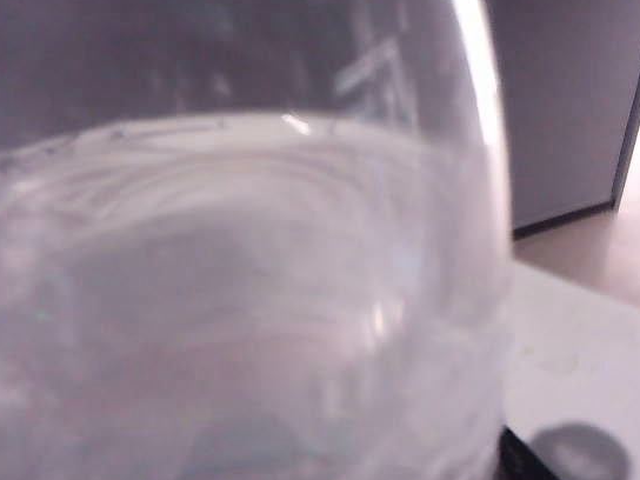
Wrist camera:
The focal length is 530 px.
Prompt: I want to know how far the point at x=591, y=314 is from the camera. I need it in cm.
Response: 30.6 centimeters

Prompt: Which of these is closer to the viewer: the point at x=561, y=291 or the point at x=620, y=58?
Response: the point at x=561, y=291

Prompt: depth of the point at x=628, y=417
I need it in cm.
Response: 23.9 centimeters

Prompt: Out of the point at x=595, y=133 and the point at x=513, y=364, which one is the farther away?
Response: the point at x=595, y=133

